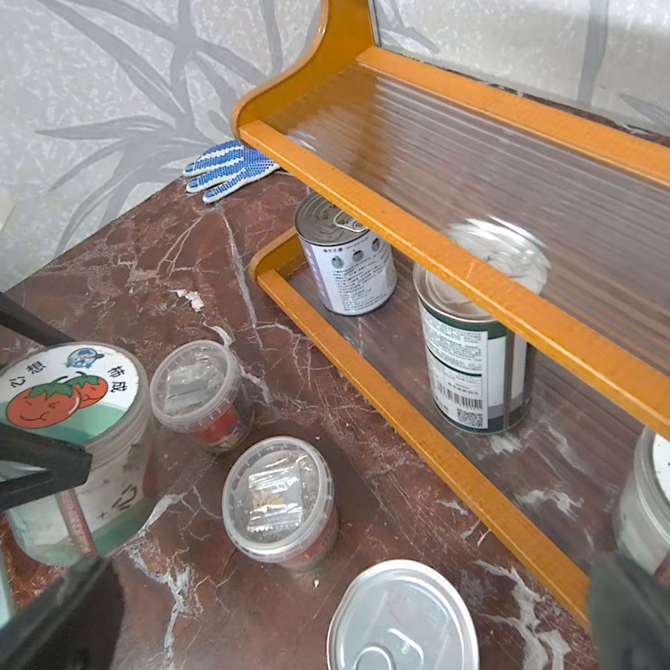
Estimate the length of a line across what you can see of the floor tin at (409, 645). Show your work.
True size ≈ 7.6 cm
Edges: (326, 645), (477, 645)
Apparent size = 477 − 326 = 151 px
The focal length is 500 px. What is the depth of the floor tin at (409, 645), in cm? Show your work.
Distance = focal length × true size ÷ apparent size = 500 × 7.6 ÷ 151 = 25.2 cm
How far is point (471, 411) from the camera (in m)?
0.33
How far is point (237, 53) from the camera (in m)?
0.74
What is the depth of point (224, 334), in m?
0.49
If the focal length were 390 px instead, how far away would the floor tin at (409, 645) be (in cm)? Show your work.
Distance = focal length × true size ÷ apparent size = 390 × 7.6 ÷ 151 = 19.6 cm
